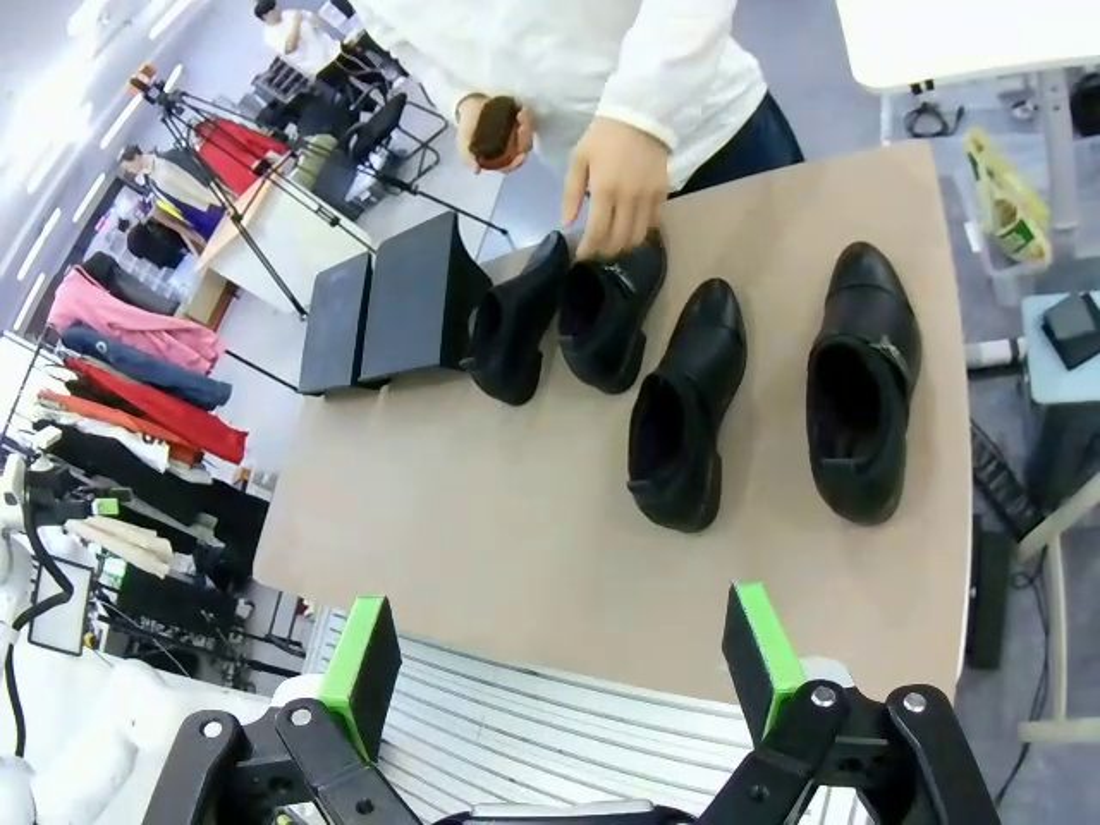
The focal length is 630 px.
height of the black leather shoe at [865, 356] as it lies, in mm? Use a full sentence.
The black leather shoe at [865, 356] rises 103 mm from the table.
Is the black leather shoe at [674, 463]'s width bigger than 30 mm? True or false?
True
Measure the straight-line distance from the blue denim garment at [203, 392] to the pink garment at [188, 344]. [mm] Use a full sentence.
The direct distance between the blue denim garment at [203, 392] and the pink garment at [188, 344] works out to 197 mm.
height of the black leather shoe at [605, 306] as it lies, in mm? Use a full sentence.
The black leather shoe at [605, 306] rises 91 mm from the table.
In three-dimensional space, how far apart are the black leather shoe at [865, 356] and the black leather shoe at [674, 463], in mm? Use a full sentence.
Taking depth into account, the black leather shoe at [865, 356] and the black leather shoe at [674, 463] are 187 mm apart.
